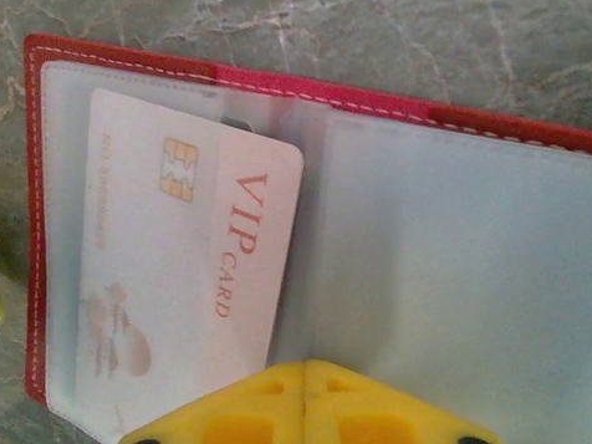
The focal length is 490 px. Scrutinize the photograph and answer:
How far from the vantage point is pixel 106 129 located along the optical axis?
11.6 centimetres

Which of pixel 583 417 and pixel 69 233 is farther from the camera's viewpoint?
pixel 69 233

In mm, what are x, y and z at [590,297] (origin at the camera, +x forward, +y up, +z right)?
(71, -11, 44)

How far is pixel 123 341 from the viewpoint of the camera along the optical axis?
0.417 ft

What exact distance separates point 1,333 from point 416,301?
0.146 meters

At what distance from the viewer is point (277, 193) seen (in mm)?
95

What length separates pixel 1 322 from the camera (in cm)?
14.8

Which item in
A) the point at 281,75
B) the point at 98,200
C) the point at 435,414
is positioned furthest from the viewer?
the point at 98,200

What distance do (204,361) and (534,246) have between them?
0.075 m

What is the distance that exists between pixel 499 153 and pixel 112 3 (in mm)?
89

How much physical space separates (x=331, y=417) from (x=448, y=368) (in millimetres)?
26

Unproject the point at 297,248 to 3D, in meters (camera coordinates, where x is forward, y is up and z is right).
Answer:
(0.096, -0.005, 0.000)

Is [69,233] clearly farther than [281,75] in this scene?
Yes

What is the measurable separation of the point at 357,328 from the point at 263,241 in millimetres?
25

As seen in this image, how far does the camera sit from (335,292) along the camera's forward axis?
0.094m

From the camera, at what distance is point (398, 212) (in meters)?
0.084

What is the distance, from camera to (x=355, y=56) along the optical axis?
0.083 m

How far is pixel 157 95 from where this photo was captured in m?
0.106

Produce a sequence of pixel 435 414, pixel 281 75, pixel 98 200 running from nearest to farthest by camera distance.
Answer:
1. pixel 435 414
2. pixel 281 75
3. pixel 98 200

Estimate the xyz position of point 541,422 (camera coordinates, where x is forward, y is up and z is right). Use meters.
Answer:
(0.079, -0.033, 0.040)

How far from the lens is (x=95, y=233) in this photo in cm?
12.5

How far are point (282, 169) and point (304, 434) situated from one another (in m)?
0.047

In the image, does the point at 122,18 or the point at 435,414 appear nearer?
the point at 435,414
